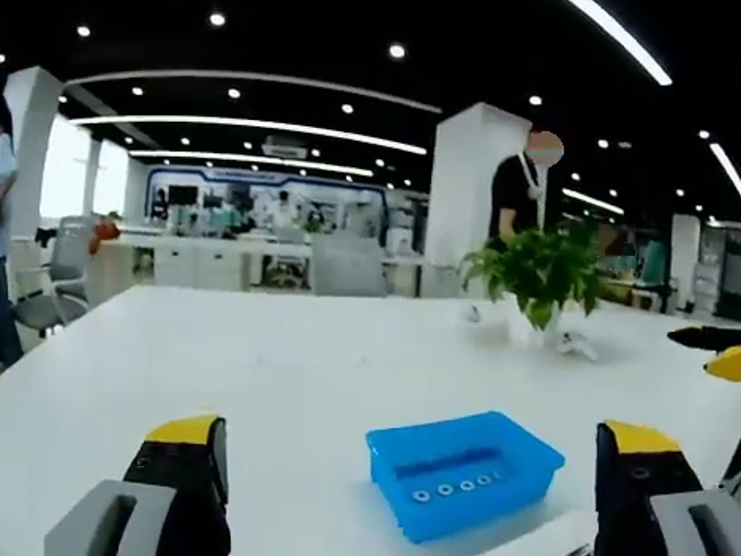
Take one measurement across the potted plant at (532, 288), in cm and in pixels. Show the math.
Real span ~ 25.8 cm
Edge pixels: (527, 230), (537, 334)
Apparent span = sqrt((537 - 527)**2 + (334 - 230)**2) = 104 px
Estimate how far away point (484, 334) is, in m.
0.88
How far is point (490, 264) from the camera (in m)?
0.83
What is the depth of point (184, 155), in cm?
418.7
